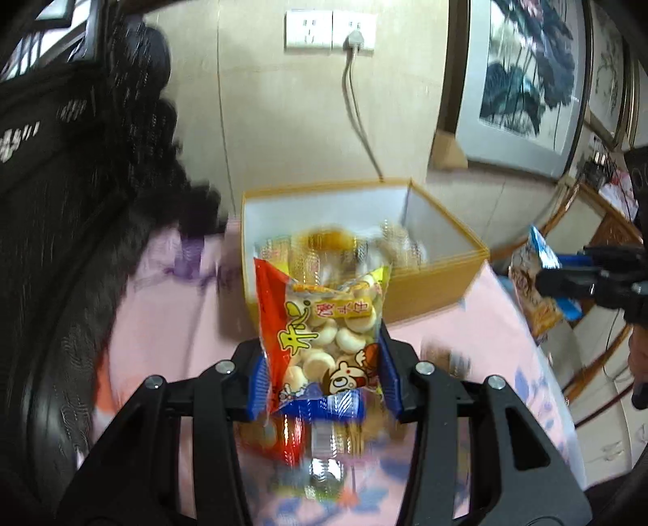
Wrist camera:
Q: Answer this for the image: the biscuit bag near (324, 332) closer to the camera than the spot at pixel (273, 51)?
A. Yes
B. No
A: A
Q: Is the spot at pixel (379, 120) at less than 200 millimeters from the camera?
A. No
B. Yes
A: A
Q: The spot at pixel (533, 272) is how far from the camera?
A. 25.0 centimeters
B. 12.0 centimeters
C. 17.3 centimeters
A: B
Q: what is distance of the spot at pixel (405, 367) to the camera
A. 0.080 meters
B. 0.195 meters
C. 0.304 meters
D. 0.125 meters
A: A
